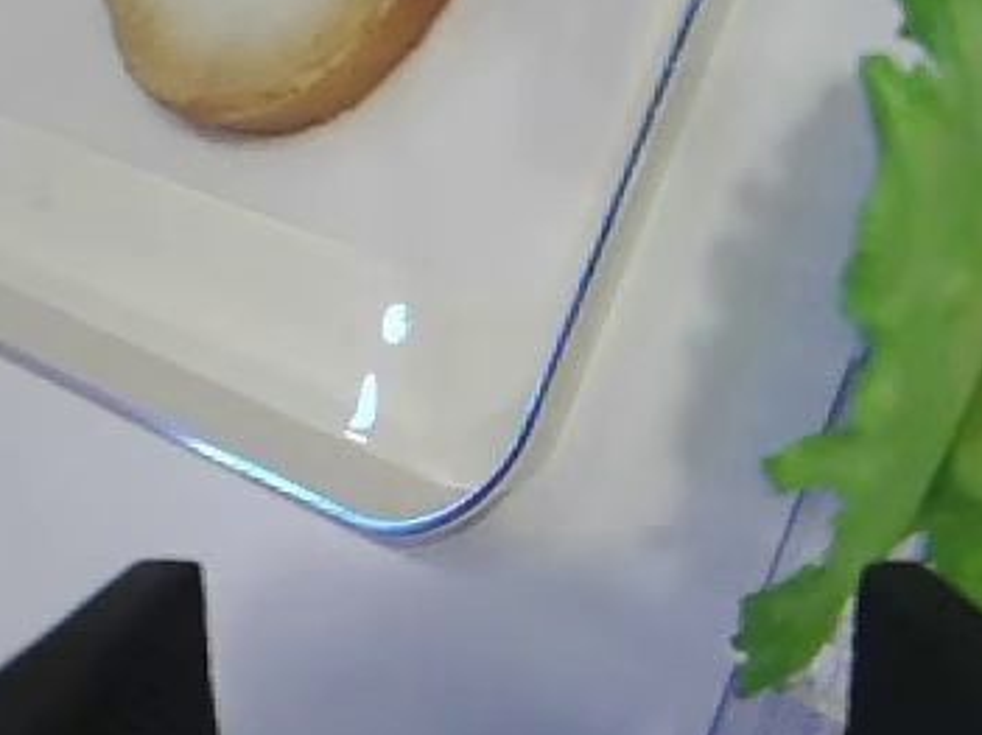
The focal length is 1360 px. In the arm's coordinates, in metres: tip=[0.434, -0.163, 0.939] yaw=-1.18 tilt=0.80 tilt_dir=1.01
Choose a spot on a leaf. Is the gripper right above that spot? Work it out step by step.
Leaf: pixel (977, 127)
Spot straight below the gripper: (920, 657)
Offset right in the picture ≈ 0.038 m
Offset up in the picture ≈ 0.048 m
Picture right, in the arm's axes = (cos(yaw), sin(yaw)) = (cos(-1.18), sin(-1.18)) = (0.381, -0.925)
Picture up, in the arm's axes = (-sin(yaw), cos(yaw)) = (0.925, 0.381)
Move = offset right · picture right + offset up · picture up = 0.038 · (0.381, -0.925) + 0.048 · (0.925, 0.381) = (0.059, -0.017) m
Target = tip + move = (0.434, -0.163) + (0.059, -0.017) = (0.493, -0.180) m
Length of the move = √(0.059² + (-0.017)²) = 0.061 m
Lined up (within 0.02 m)? 0.061 ≥ 0.02, so no
